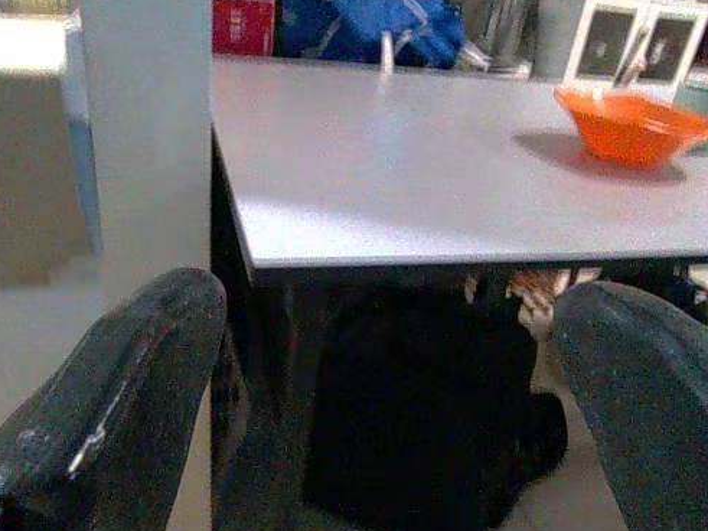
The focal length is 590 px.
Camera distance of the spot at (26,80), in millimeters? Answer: 390 mm or so.
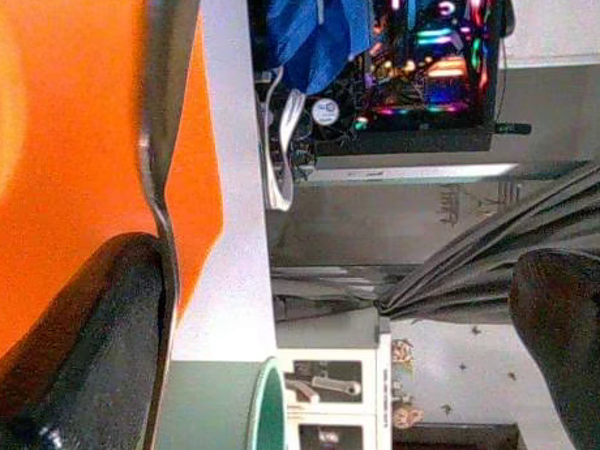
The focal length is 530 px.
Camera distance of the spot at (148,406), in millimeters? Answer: 84 mm or so.
